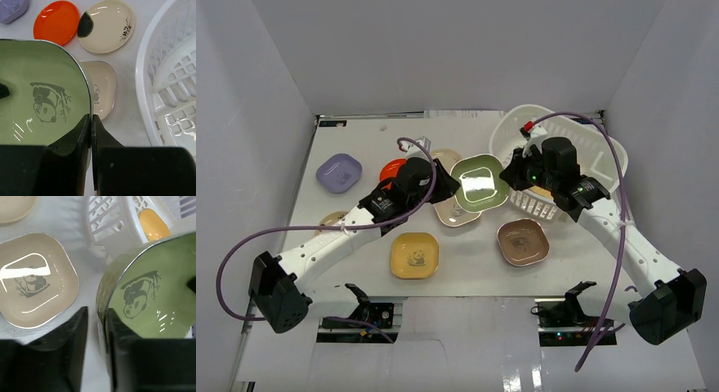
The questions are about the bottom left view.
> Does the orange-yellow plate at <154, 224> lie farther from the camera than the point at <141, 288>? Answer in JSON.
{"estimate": true}
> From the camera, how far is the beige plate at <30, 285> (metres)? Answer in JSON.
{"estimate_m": 0.323}
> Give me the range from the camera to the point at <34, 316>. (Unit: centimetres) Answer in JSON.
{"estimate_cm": 32.7}
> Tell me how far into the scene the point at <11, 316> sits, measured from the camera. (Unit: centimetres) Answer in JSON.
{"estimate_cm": 30.5}
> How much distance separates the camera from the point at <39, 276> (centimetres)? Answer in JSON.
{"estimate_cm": 33.3}
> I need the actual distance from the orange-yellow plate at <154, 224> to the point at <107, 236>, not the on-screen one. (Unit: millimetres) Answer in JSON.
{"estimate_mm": 214}
